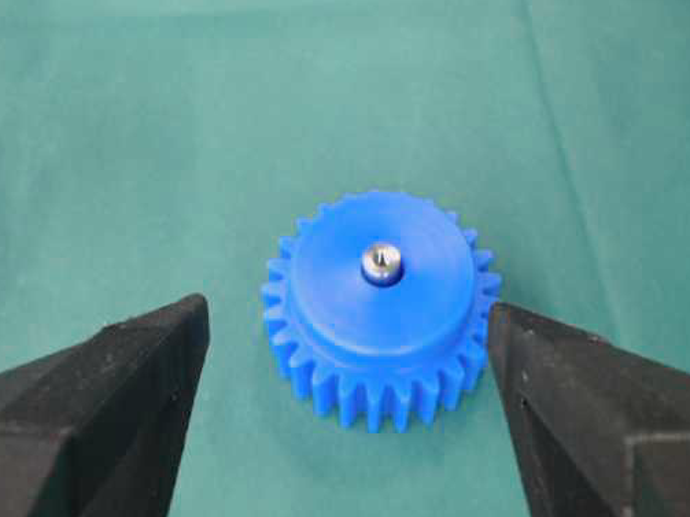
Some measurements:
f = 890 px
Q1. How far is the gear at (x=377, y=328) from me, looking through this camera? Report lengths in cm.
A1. roughly 26.9 centimetres

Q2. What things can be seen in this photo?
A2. Blue gear, metal pin, two dark gripper fingers, green surface

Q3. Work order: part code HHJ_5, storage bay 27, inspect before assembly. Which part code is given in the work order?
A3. The part code in the work order is HHJ_5.

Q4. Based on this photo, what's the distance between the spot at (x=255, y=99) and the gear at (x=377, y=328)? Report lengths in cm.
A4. roughly 14.0 centimetres

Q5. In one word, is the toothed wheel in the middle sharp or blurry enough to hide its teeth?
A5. Sharp

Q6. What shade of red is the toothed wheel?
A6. It's blue, not red.

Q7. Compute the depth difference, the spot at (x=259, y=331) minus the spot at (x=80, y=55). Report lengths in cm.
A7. roughly -6.4 centimetres

